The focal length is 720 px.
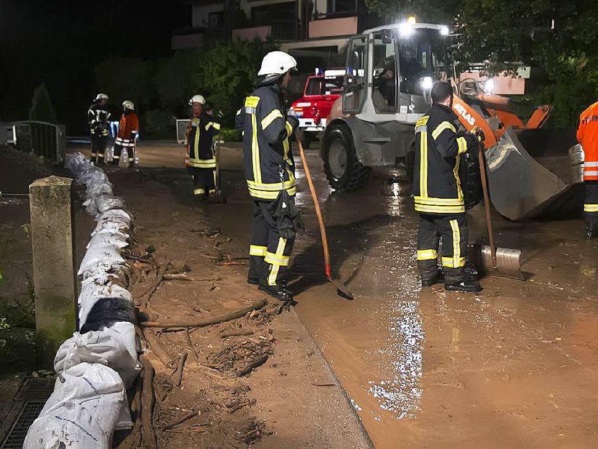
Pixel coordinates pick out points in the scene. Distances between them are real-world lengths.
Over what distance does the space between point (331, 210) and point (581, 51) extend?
296 inches

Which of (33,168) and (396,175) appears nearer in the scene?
(33,168)

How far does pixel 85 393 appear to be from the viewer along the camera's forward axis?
346 cm

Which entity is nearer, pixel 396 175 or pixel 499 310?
pixel 499 310

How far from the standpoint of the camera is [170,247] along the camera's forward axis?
7762 mm

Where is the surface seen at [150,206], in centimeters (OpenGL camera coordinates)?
(-216, 26, -1052)

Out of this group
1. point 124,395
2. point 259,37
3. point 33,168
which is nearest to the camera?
point 124,395

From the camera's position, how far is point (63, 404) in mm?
3377

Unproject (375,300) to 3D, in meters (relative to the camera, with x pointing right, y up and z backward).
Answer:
(0.67, -0.67, -6.36)

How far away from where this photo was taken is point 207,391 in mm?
4242

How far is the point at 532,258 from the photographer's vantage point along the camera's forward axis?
26.0ft

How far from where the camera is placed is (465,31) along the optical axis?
1435cm

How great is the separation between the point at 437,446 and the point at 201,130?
8.47 m

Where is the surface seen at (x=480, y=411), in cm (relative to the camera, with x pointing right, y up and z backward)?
(104, -107, -414)

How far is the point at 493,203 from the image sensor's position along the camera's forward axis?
9944mm

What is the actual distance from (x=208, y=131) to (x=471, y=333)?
22.9ft

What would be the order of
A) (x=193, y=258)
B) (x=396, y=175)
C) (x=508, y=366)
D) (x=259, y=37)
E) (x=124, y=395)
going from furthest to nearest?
1. (x=259, y=37)
2. (x=396, y=175)
3. (x=193, y=258)
4. (x=508, y=366)
5. (x=124, y=395)

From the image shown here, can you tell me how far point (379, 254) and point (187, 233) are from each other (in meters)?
2.28

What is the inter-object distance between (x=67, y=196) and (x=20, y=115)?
38237 mm

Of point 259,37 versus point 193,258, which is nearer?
point 193,258

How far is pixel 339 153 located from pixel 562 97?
272 inches

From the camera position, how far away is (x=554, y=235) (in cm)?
913

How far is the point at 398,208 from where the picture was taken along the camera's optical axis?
37.1 ft
